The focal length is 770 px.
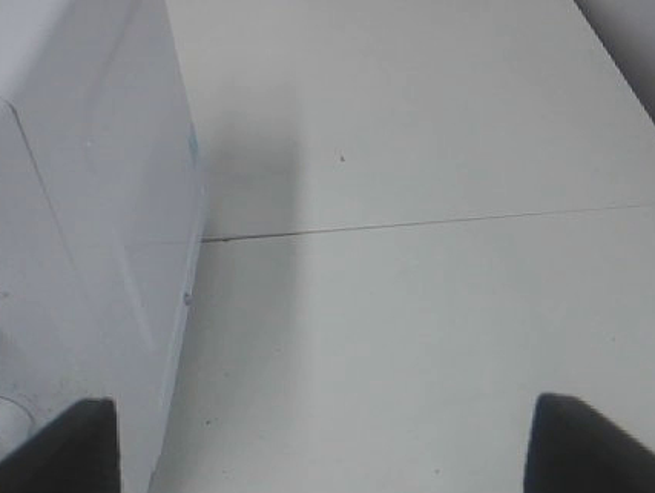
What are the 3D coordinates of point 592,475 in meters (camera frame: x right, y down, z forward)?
(0.033, 0.029, 0.096)

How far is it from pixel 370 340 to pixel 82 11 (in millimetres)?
271

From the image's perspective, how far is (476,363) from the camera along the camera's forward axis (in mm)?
489

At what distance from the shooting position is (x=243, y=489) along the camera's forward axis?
0.431 m

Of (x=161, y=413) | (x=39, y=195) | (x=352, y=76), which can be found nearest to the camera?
(x=39, y=195)

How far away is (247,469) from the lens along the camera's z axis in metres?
0.441

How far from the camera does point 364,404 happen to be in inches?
18.47

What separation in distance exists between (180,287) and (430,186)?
0.238 metres

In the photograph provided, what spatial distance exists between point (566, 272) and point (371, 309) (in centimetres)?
14.2

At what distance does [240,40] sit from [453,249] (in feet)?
1.453

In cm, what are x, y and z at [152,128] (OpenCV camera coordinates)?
(-10.8, -7.3, 47.1)

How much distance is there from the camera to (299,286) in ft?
1.832

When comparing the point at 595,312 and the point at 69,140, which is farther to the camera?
the point at 595,312

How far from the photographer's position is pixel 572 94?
0.731 meters

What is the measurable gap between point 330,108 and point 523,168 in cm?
20.6

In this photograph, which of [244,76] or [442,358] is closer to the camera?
[442,358]

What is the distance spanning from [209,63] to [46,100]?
55.9cm

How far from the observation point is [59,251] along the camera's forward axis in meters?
0.311

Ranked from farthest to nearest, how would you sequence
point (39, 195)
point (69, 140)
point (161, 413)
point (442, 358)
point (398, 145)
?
point (398, 145) → point (442, 358) → point (161, 413) → point (69, 140) → point (39, 195)

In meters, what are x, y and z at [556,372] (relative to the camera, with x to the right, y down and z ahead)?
(0.141, 0.078, 0.477)

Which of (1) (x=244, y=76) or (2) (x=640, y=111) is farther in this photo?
(1) (x=244, y=76)

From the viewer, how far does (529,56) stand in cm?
79.7

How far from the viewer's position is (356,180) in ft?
2.147
